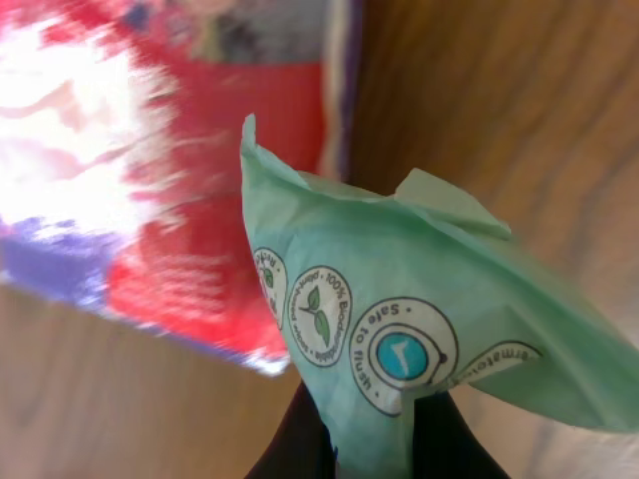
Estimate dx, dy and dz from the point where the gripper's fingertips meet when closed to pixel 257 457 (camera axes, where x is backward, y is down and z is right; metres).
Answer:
(-0.118, 0.071, -0.038)

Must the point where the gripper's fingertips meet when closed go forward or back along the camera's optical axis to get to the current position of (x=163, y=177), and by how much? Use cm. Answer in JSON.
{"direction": "forward", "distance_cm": 3.0}

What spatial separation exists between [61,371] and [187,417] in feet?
0.321

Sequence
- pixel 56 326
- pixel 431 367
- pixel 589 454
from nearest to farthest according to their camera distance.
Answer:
pixel 431 367
pixel 589 454
pixel 56 326

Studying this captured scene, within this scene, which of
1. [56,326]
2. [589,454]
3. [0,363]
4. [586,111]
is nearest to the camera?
[586,111]

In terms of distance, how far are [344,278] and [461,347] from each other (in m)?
0.021

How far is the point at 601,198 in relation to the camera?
117 millimetres

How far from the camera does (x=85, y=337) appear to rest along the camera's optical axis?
9.93 inches

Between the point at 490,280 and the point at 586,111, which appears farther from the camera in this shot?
the point at 586,111

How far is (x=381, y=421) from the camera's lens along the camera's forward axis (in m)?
0.065

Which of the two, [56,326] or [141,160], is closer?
[141,160]

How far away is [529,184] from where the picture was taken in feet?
0.412

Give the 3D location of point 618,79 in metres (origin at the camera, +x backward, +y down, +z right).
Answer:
(-0.109, -0.043, 0.081)

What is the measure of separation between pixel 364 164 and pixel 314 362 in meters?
0.093

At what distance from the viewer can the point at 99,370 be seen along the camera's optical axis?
0.838 feet

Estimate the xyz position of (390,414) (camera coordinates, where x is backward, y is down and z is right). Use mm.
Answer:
(-62, 26, 11)

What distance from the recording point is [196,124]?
0.120m

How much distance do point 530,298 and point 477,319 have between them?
0.034 ft

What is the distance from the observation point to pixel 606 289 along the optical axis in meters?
0.122

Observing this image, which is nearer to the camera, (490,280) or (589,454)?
(490,280)

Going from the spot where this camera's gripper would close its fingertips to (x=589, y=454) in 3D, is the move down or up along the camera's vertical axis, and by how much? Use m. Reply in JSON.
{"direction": "down", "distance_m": 0.038}

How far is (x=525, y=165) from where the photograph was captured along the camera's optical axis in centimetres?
12.5

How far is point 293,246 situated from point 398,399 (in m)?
0.030

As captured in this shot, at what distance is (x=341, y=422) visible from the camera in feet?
0.215

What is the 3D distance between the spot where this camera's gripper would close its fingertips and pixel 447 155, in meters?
0.080

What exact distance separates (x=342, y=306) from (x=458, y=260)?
0.020m

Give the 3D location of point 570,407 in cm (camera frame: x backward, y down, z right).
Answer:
(-6.9, 2.8, 4.2)
